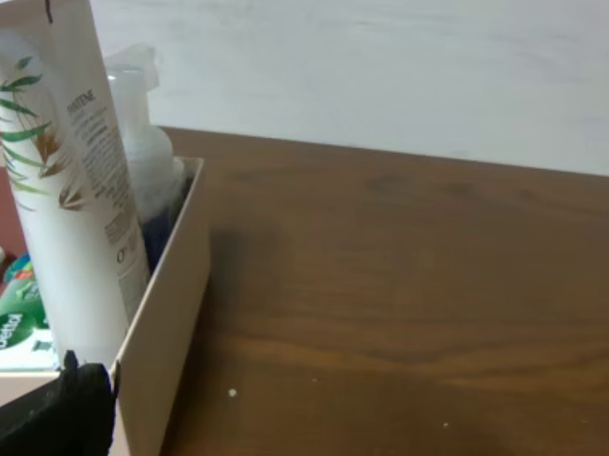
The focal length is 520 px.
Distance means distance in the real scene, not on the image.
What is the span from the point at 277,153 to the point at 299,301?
0.256 m

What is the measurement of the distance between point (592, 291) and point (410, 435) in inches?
8.54

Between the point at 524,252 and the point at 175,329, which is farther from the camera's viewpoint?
the point at 524,252

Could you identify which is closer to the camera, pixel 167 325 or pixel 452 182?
pixel 167 325

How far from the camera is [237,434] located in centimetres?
28.8

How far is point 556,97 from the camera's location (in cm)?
54.9

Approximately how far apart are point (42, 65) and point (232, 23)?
0.417 m

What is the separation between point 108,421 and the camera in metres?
0.100

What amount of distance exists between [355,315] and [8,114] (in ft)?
0.827

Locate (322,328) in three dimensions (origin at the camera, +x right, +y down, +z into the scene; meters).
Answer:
(0.013, 0.068, 0.358)

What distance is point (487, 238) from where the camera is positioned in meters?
0.460

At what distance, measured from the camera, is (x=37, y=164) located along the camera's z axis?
0.621 ft

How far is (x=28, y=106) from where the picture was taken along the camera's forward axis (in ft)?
0.594

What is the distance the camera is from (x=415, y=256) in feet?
1.424

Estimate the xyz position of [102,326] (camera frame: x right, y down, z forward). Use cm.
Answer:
(-8.6, 4.2, 23.7)

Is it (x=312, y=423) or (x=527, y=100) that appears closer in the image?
(x=312, y=423)

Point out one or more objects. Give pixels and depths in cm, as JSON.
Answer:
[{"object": "tube", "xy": [61, 174], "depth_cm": 19.7}, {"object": "container wall", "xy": [167, 318], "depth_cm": 28.0}]

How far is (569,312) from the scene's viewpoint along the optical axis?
375 mm
